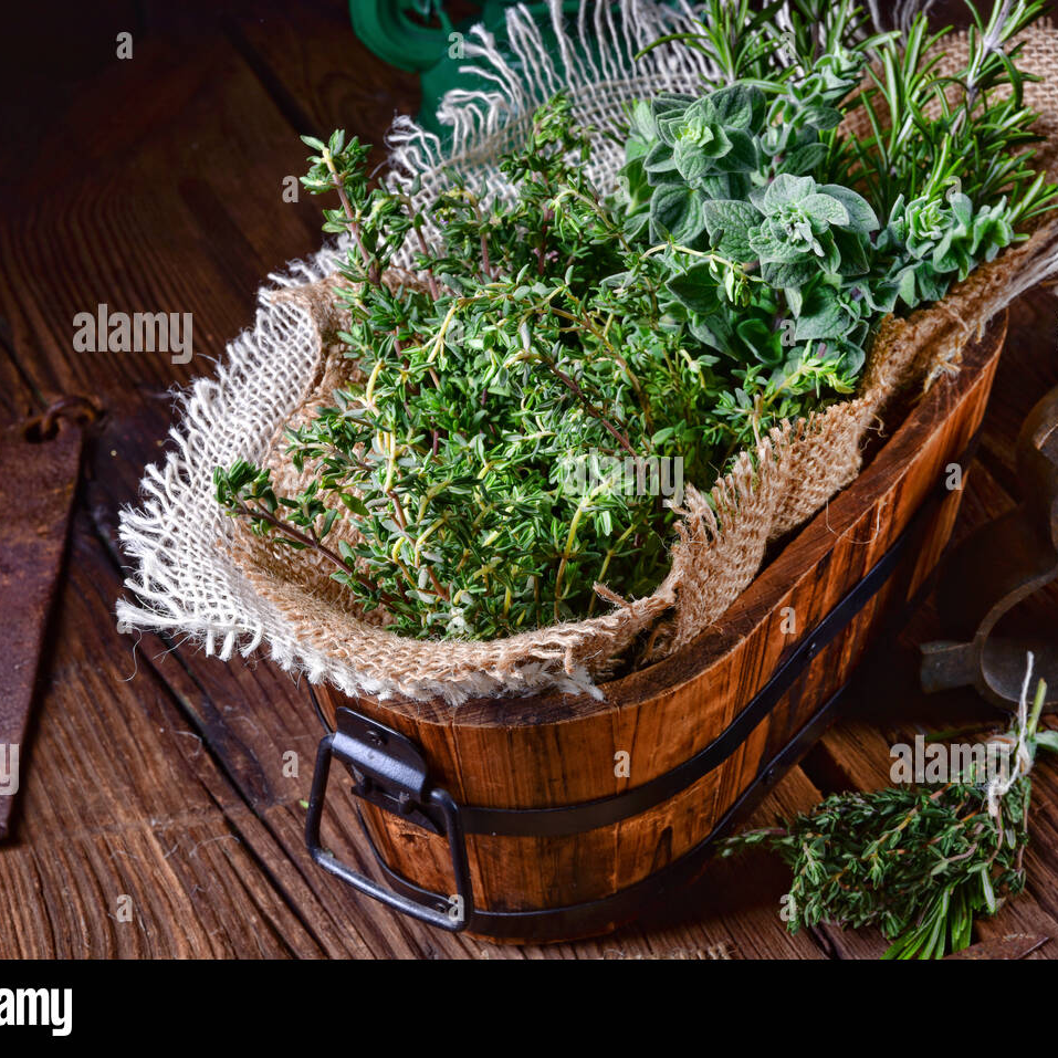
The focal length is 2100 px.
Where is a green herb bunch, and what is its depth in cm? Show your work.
Location: (504, 402)
Edge pixels: (422, 636), (586, 135)
Apparent span = sqrt((586 - 422)**2 + (636 - 135)**2) = 527 px
Actual span ~ 17.7 cm
Depth = focal length * actual span / apparent span = 2100 * 17.7 / 527 = 70.5 cm
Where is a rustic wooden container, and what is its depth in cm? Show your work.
Location: (648, 722)
Edge pixels: (384, 900), (1005, 325)
Apparent span = sqrt((1005 - 384)**2 + (900 - 325)**2) = 846 px
Actual span ~ 29.7 cm
Depth = focal length * actual span / apparent span = 2100 * 29.7 / 846 = 73.7 cm
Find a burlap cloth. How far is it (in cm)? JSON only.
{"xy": [714, 525], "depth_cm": 67.9}
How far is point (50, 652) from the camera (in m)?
0.865
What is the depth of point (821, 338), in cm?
74.6
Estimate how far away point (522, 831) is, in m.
0.717
